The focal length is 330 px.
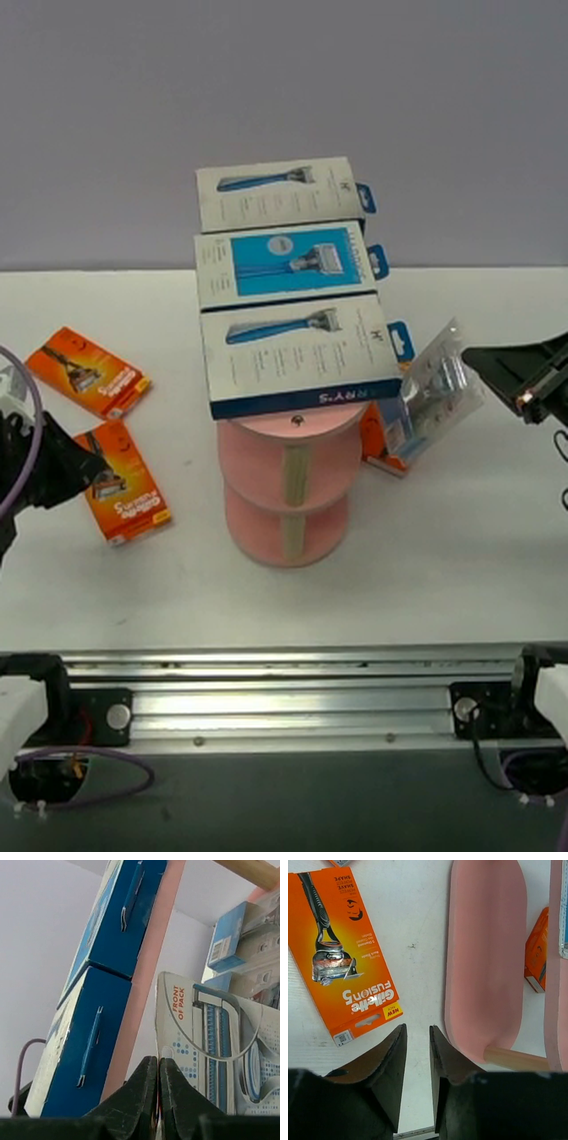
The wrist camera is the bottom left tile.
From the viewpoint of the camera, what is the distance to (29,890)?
89.3cm

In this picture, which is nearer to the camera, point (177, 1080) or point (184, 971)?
point (177, 1080)

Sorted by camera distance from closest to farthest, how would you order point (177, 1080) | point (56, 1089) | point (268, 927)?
point (177, 1080)
point (56, 1089)
point (268, 927)

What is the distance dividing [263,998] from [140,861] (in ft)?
0.597

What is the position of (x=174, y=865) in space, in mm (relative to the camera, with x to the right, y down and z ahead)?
(28, -109, 272)

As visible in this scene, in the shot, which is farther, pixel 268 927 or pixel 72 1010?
pixel 268 927

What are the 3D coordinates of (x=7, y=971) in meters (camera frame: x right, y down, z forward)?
(-0.331, -0.072, 0.860)

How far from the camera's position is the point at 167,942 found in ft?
3.357

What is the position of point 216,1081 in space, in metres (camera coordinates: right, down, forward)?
(0.037, 0.039, 0.156)

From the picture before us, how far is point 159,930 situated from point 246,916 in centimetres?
21.1

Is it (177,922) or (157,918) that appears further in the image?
(177,922)

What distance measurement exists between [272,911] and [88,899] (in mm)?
662

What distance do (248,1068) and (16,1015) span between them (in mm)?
786

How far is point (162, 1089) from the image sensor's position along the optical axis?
102mm

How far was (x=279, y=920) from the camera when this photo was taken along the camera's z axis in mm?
360

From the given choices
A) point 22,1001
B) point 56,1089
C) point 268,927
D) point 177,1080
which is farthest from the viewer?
point 22,1001

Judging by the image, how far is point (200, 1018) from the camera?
0.527ft

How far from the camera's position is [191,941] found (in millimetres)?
1051

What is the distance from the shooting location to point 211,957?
470mm

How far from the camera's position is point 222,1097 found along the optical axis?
0.509ft

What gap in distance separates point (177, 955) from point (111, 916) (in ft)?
2.639

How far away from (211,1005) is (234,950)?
27.0 cm

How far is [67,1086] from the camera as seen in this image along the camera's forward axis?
20.9 centimetres
